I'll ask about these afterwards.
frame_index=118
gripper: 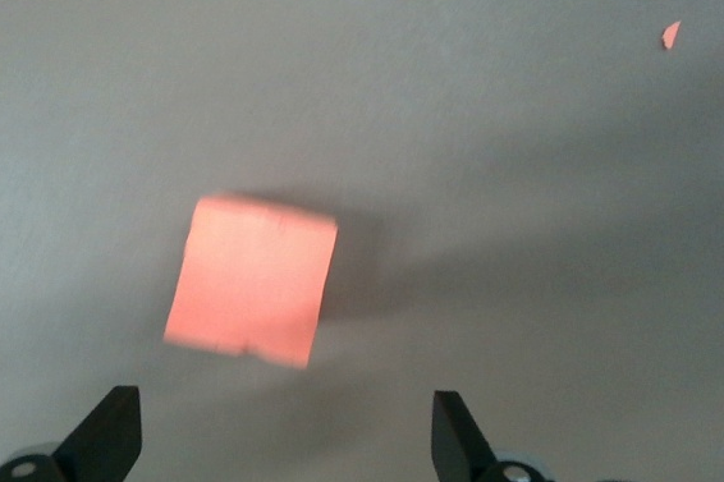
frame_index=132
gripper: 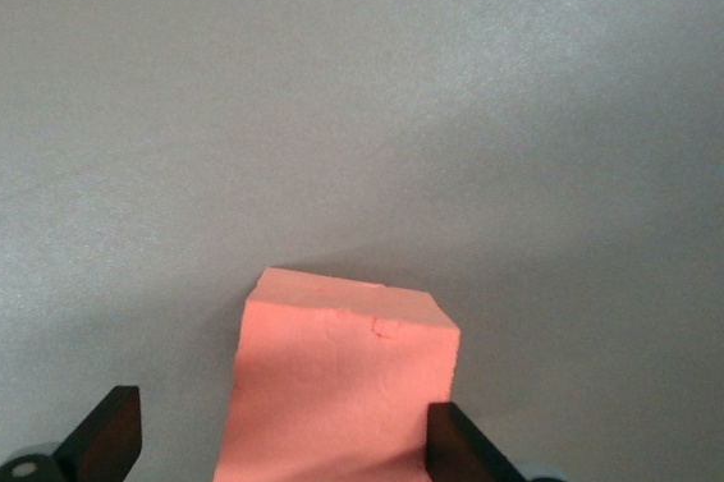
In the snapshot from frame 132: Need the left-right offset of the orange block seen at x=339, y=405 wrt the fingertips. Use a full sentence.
To be in line with the orange block seen at x=339, y=405, the fingertips should slide 0.016 meters to the right.
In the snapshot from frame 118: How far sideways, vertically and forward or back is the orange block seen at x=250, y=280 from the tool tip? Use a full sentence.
I can touch the orange block seen at x=250, y=280 with my fingertips by moving 0.018 meters to the left, 0.039 meters up and 0.043 meters forward.
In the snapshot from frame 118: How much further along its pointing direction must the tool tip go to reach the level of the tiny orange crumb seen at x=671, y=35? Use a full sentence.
In the gripper's forward direction, the gap from the tips to the tiny orange crumb seen at x=671, y=35 measures 0.099 meters.
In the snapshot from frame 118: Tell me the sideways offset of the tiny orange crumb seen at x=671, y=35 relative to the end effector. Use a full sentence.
The lateral shift required before the jaws line up with the tiny orange crumb seen at x=671, y=35 is 0.189 meters to the right.
